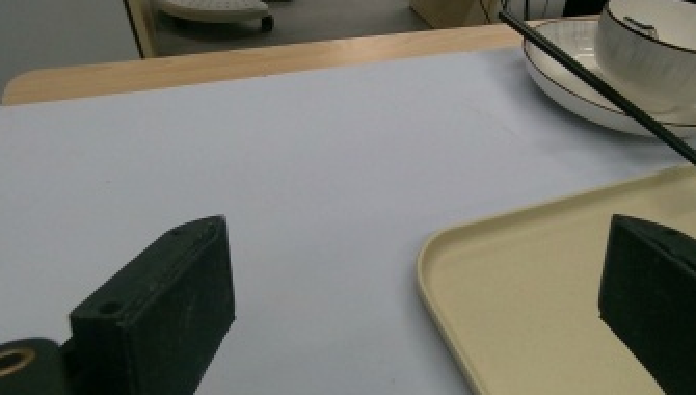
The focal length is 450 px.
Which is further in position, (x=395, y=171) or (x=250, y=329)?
(x=395, y=171)

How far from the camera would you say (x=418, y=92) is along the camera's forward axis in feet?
1.239

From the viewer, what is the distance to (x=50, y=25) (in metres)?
1.163

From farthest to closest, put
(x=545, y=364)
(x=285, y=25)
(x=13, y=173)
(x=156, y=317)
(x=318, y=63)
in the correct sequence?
(x=285, y=25), (x=318, y=63), (x=13, y=173), (x=545, y=364), (x=156, y=317)

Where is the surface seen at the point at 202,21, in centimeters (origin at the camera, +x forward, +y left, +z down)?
(170.1, 53.2, -64.4)

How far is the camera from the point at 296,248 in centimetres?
24.9

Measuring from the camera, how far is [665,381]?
74mm

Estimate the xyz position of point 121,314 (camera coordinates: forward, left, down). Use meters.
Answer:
(0.062, 0.031, 0.016)

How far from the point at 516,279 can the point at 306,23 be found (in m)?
1.816

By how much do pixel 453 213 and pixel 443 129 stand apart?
3.54 inches

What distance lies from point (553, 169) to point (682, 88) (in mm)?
114

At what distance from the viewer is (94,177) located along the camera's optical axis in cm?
28.4

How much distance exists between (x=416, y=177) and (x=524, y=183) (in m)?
0.073

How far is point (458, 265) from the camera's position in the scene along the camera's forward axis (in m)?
0.241

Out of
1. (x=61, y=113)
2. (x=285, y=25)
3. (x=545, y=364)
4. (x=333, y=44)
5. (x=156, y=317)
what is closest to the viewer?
(x=156, y=317)

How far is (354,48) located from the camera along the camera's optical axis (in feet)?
1.556

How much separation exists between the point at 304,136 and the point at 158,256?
9.99 inches

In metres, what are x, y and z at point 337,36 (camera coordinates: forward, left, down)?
(1.806, 0.039, -0.635)

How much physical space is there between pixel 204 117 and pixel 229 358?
0.641 feet

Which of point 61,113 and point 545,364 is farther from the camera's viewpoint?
point 61,113

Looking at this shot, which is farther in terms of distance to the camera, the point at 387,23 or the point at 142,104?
the point at 387,23

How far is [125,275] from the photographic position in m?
0.072

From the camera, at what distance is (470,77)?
0.402 metres
